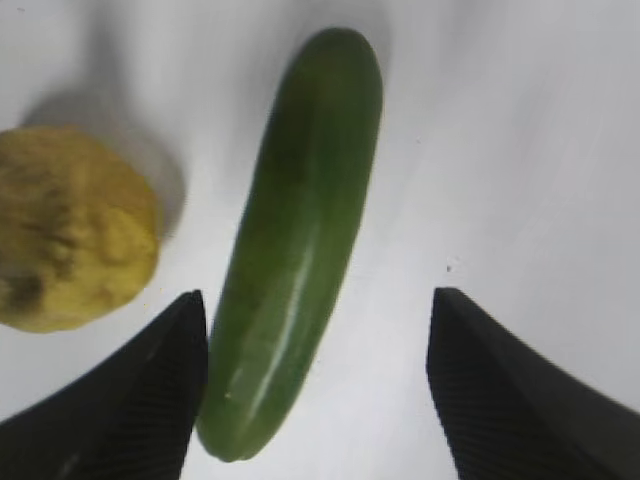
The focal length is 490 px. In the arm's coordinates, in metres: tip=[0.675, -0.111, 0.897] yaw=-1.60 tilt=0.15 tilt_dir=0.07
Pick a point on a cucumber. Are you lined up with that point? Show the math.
Cucumber: pixel (303, 212)
Going straight down, the gripper lands at: (316, 249)
Error right in the picture: about -0.004 m
Error up in the picture: about 0.013 m
Picture right, in the arm's axes = (cos(yaw), sin(yaw)) = (cos(-1.60), sin(-1.60)) = (-0.029, -1.000)
Picture up, in the arm's axes = (-sin(yaw), cos(yaw)) = (1.000, -0.029)
Move = error right * picture right + error up * picture up = -0.004 * (-0.029, -1.000) + 0.013 * (1.000, -0.029) = (0.013, 0.004) m
Goal = tip + move = (0.675, -0.111) + (0.013, 0.004) = (0.688, -0.107) m
Length of the move = sqrt(0.013^2 + 0.004^2) = 0.014 m
Lined up (within 0.02 m)? 0.014 < 0.02, so yes
